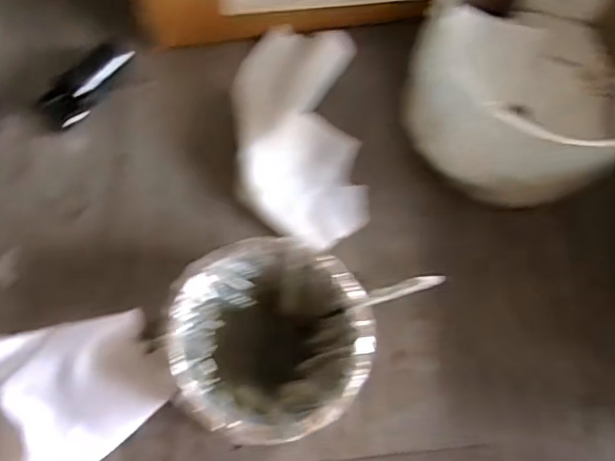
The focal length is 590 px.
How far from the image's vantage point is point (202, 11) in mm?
311

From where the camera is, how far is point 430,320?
30.4 cm

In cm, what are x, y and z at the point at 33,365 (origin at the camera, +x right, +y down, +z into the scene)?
(-12.6, 6.2, 25.5)

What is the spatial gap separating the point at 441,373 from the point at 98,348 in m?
0.17

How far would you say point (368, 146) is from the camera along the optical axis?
1.068 ft

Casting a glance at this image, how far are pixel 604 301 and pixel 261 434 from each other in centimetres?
19.5

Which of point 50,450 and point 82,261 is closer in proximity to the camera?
point 50,450

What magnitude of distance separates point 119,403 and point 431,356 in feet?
0.51

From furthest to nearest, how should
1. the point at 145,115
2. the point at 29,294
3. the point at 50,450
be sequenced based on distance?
the point at 145,115
the point at 29,294
the point at 50,450

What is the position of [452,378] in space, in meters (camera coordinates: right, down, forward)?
(0.071, 0.075, 0.296)

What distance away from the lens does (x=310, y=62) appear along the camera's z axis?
1.086 ft

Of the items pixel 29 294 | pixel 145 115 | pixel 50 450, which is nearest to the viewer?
pixel 50 450

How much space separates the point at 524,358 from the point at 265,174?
6.23 inches

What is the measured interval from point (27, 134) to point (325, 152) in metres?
0.16

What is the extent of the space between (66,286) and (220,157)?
0.11 m

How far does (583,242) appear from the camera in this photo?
12.76 inches

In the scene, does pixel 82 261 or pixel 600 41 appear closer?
pixel 82 261

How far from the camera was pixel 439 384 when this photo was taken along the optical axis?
0.29 m

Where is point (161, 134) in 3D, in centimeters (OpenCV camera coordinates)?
(-8.0, -5.0, 31.9)

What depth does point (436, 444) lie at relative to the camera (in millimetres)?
285

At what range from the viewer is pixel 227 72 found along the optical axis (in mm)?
333

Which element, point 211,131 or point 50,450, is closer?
point 50,450

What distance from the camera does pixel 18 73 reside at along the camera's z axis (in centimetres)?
32.6
